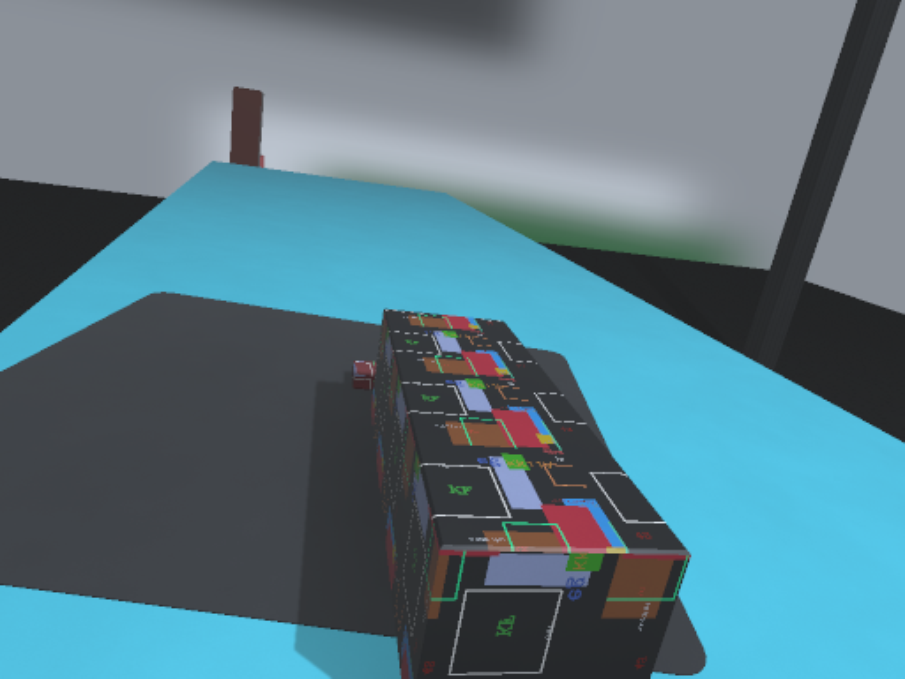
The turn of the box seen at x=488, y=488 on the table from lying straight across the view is 80°.
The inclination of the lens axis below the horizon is 18°.
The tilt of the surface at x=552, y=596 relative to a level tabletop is 90°.
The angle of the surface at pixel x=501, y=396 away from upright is 90°.
